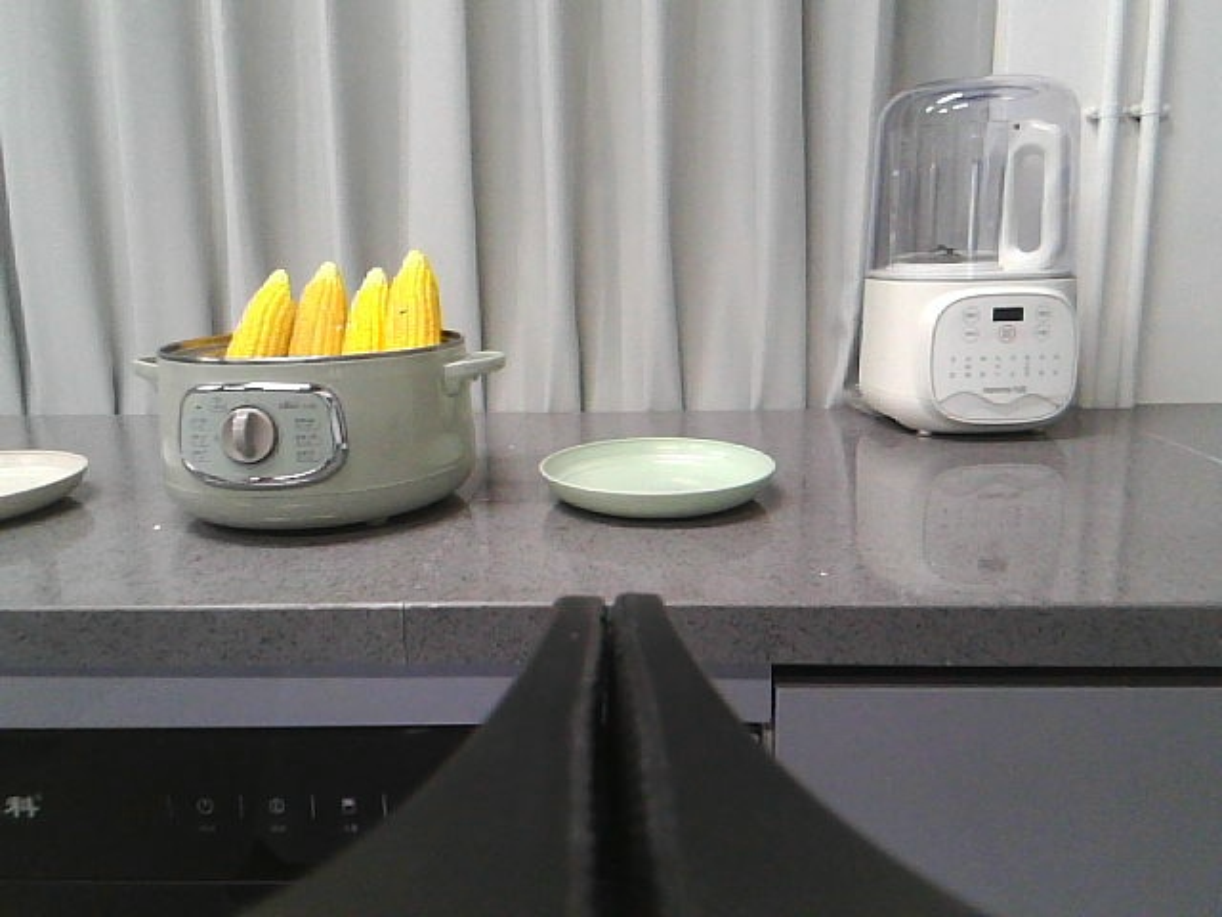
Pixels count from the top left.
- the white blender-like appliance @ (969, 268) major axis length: 354 millimeters
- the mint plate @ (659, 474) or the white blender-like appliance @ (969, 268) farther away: the white blender-like appliance
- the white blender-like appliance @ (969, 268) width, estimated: 221 millimeters
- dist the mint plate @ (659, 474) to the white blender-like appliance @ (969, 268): 411 millimeters
